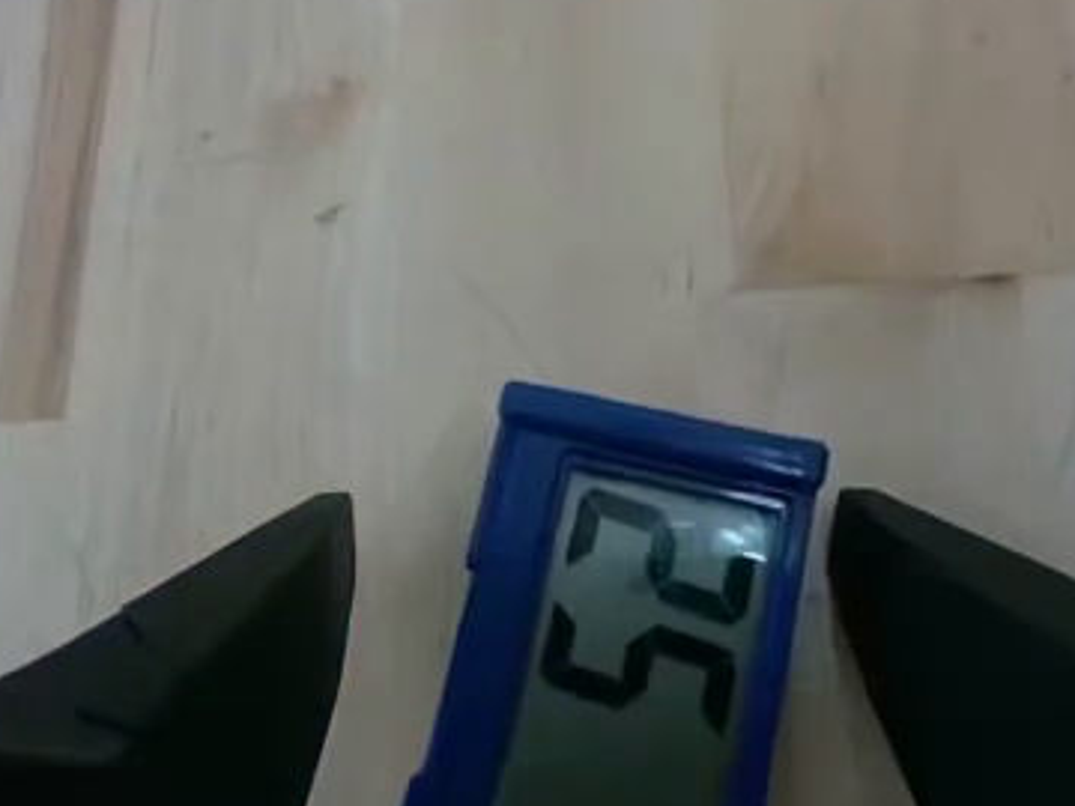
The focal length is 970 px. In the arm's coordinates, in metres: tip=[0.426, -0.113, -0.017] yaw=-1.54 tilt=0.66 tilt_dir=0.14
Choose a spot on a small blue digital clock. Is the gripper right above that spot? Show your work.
Small blue digital clock: pixel (625, 649)
Where the gripper would land: (602, 527)
Gap right in the image ≈ 0.002 m
Gap up in the image ≈ -0.014 m
Image right, in the arm's axes = (cos(yaw), sin(yaw)) = (cos(-1.54), sin(-1.54)) = (0.031, -1.000)
Image up, in the arm's axes = (-sin(yaw), cos(yaw)) = (1.000, 0.031)
Move = gap right * image right + gap up * image up = 0.002 * (0.031, -1.000) + (-0.014) * (1.000, 0.031) = (-0.014, -0.002) m
Target = tip + move = (0.426, -0.113) + (-0.014, -0.002) = (0.412, -0.115) m
Length of the move = sqrt((-0.014)^2 + (-0.002)^2) = 0.014 m
Lined up (within 0.02 m)? 0.014 < 0.02, so yes
